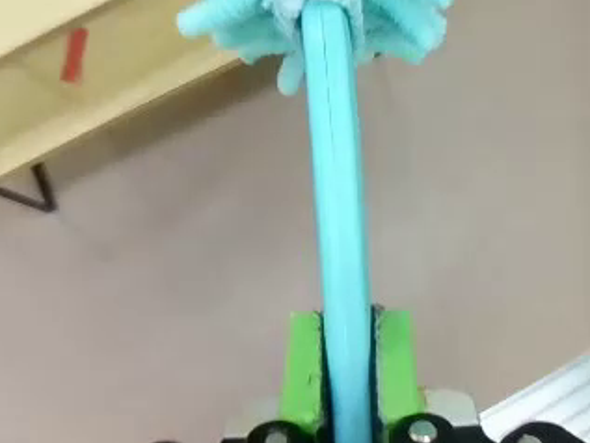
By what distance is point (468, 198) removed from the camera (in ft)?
2.312

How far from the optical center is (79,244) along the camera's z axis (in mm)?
709

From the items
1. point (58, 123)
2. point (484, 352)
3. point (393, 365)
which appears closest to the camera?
point (393, 365)

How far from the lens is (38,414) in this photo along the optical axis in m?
0.689

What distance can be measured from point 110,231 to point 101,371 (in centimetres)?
15.1

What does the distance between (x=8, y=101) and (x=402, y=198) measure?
406 mm

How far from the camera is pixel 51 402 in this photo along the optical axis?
691 mm

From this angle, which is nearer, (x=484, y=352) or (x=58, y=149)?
(x=58, y=149)

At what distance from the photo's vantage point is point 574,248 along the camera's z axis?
2.285 ft

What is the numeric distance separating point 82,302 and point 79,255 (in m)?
0.050

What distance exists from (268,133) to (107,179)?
0.604 feet

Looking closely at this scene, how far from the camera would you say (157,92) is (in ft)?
1.833

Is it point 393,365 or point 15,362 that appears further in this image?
point 15,362

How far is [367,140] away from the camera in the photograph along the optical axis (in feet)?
2.343

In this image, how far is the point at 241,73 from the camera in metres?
0.726

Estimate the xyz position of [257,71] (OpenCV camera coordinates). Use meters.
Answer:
(-0.041, -0.163, 0.726)

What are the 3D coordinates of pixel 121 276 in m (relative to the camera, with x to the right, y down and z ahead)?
(-0.184, 0.060, 0.704)

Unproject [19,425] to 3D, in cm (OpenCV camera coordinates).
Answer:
(-30.4, 23.1, 68.8)

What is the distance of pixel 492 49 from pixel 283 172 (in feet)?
0.897

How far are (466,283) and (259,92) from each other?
302mm

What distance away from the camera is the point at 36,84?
56.4 centimetres

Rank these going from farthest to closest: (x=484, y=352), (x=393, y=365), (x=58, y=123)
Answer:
(x=484, y=352)
(x=58, y=123)
(x=393, y=365)

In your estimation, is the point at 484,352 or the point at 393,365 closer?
the point at 393,365
